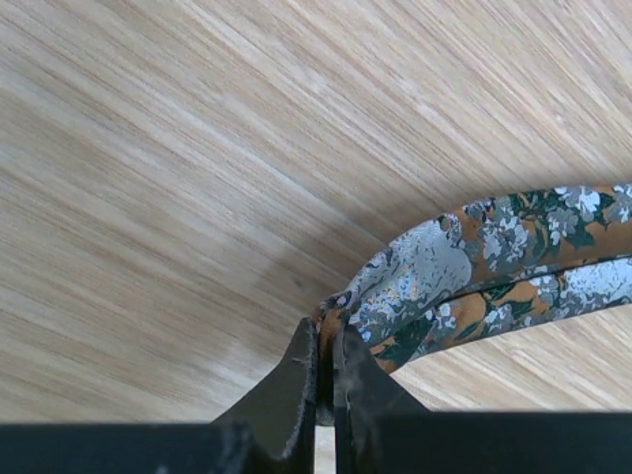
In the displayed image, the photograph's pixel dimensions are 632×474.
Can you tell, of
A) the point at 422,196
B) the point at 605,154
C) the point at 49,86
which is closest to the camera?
the point at 49,86

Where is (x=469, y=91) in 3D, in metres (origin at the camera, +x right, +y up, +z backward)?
(0.055, 0.052, -0.194)

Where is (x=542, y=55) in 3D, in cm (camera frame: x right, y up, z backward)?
(8.7, 6.9, -20.5)

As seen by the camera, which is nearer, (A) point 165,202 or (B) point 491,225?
(A) point 165,202

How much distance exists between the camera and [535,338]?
21.7cm

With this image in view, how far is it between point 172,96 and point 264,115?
28 millimetres

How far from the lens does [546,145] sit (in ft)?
0.686

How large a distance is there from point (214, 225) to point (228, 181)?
14 mm

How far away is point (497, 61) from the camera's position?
197 millimetres

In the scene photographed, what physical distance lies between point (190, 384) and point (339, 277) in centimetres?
6.0

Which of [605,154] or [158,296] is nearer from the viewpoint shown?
[158,296]

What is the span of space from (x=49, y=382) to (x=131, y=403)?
0.077 feet

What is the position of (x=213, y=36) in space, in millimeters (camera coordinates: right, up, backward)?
(-30, 58, -161)

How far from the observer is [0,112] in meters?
0.143

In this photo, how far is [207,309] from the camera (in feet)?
0.547

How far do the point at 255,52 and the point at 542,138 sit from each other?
11.6 centimetres

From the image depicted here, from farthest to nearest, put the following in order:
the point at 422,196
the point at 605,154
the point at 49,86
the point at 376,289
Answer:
the point at 605,154, the point at 422,196, the point at 376,289, the point at 49,86

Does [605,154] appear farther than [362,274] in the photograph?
Yes

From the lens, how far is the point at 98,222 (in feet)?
0.504

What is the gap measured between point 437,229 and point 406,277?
21 millimetres

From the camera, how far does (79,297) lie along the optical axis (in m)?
0.153

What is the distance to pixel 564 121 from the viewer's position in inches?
8.32

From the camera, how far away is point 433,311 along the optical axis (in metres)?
0.185
